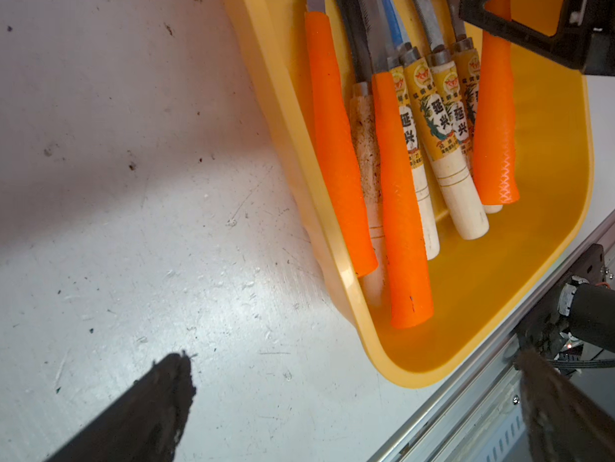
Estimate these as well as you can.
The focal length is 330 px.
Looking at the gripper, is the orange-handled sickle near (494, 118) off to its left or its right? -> right
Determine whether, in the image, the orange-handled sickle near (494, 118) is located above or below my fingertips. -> above
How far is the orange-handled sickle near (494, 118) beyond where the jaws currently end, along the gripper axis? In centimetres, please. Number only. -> 16.9
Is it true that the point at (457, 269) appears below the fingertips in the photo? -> no
